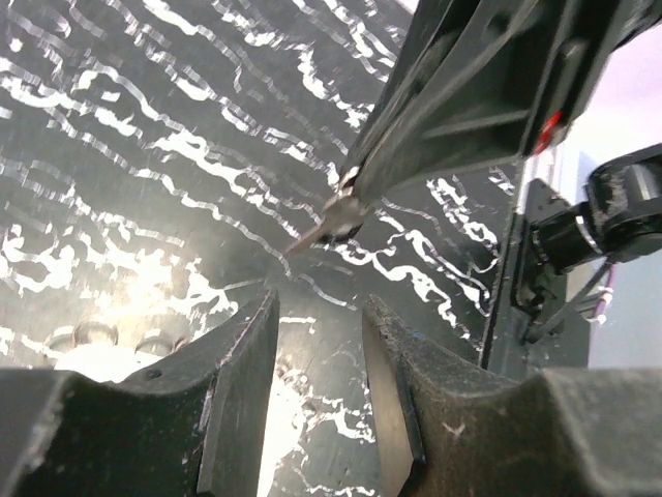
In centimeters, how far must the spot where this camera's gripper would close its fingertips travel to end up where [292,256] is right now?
17.1

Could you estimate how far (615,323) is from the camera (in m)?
0.482

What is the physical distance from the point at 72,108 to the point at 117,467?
0.314 metres

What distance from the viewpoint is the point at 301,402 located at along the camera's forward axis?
0.910ft

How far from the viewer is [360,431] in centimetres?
28.9

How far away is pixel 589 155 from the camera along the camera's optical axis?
0.620 meters

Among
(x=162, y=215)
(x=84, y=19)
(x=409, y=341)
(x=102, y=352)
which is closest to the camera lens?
(x=409, y=341)

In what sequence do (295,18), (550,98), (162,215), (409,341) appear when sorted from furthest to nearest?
(295,18), (162,215), (550,98), (409,341)

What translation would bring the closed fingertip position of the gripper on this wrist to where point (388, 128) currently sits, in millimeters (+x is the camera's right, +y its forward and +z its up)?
(28, 15, 69)

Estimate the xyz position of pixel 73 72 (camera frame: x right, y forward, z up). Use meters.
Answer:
(-0.184, 0.295, 0.131)

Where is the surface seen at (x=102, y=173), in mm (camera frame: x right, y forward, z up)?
(-152, 277, 54)

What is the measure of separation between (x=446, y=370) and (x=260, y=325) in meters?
0.052

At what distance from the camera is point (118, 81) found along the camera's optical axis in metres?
0.309

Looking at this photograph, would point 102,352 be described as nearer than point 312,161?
Yes

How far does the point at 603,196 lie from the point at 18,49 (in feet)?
1.627

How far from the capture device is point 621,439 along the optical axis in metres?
0.030

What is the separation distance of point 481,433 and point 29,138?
1.044 ft

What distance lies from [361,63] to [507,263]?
0.271 metres

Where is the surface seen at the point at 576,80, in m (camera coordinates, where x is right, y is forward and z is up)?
(0.102, 0.161, 0.069)

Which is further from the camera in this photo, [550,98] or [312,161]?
[312,161]

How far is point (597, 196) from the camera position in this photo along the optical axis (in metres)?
0.383

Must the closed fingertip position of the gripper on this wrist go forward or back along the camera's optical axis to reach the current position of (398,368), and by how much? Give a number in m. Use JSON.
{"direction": "back", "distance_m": 0.068}

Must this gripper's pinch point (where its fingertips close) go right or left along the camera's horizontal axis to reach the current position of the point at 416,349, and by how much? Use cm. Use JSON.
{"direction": "right", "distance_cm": 2.2}

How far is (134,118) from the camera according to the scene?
30.3 centimetres

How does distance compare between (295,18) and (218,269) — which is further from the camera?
(295,18)

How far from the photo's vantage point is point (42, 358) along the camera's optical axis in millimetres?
223

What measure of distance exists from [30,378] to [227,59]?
0.386 metres
